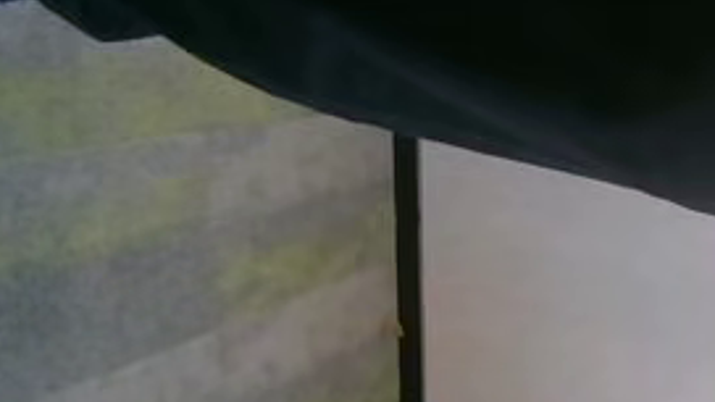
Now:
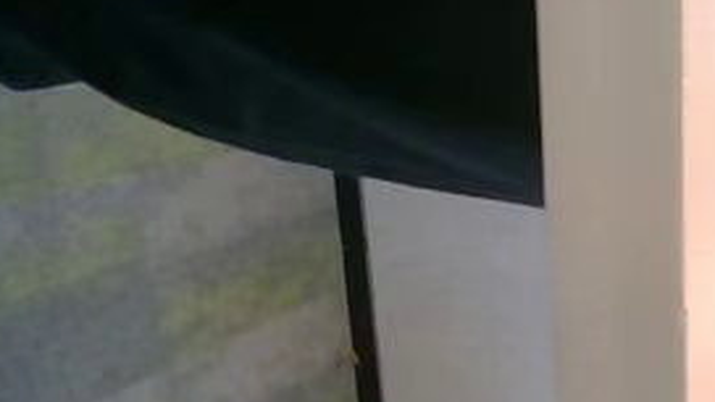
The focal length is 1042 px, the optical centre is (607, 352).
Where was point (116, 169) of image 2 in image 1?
[186, 127]
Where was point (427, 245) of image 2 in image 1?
[482, 224]
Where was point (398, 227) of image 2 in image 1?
[454, 204]
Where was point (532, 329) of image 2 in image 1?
[578, 315]
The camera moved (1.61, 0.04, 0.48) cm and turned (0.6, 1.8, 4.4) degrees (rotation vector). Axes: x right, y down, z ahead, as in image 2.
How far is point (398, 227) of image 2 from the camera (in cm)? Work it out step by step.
Match in image 1: (454, 204)
Lens distortion: small
Without the rotation = (454, 204) rotated by (-0.6, -1.8, -4.4) degrees = (410, 228)
Shift in x = 410 - 398 = 12 px
Pixels from centre = 410 - 607 = -197 px
Depth = (focal length * move right - pixels from centre * move ahead) / shift = (1042 * 1.61 - (-197) * 0.48) / 12 = (1677.62 - (-94.56)) / 12 = 1772.18 / 12 = 147.7 cm
